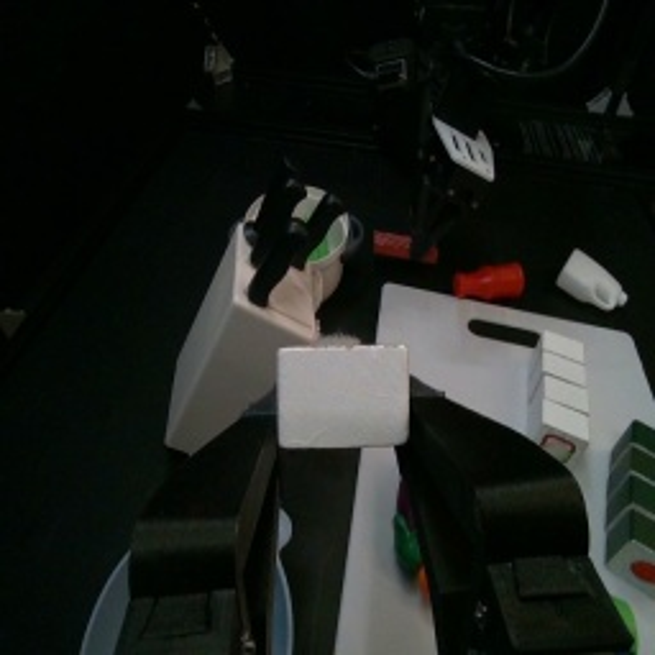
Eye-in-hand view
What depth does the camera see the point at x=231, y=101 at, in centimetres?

approx. 76.9 cm

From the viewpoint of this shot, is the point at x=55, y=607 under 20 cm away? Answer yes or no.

no

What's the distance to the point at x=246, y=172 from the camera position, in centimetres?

approx. 63.5 cm

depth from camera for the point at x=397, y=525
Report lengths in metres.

approx. 0.298 m

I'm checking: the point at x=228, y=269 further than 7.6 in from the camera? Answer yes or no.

yes

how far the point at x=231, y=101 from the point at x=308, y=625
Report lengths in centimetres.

approx. 70.8 cm

